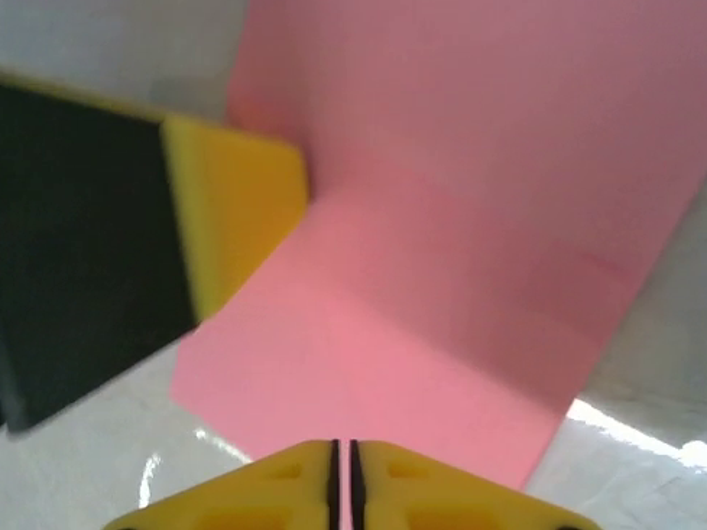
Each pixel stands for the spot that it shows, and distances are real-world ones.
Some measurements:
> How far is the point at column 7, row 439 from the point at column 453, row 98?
That's roughly 0.229m.
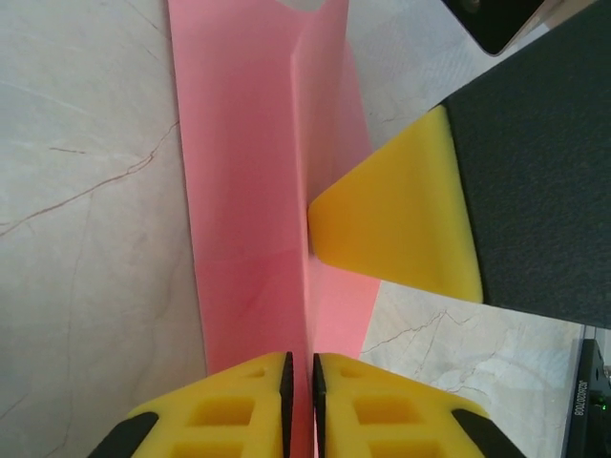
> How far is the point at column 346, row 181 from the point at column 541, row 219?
That's roughly 0.038m.
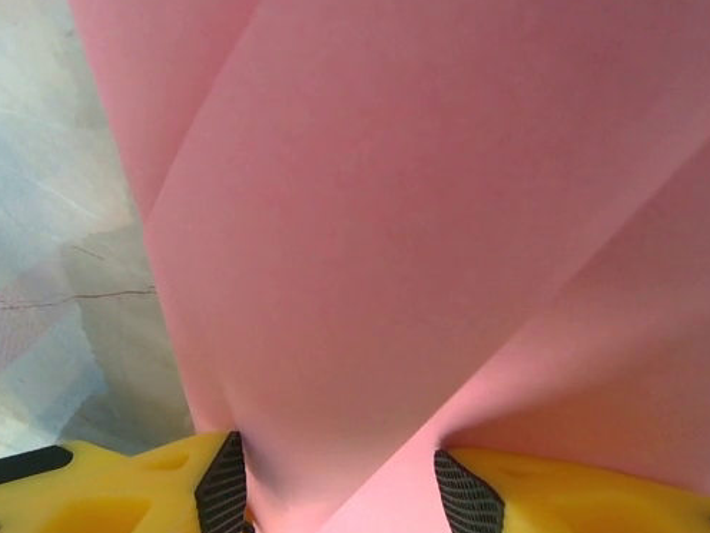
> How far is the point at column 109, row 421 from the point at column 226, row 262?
That's roughly 0.085m.
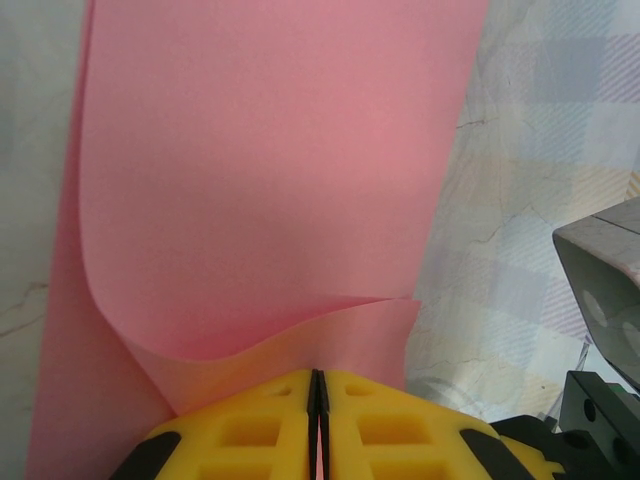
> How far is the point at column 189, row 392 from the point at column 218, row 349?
That's roughly 0.009m.
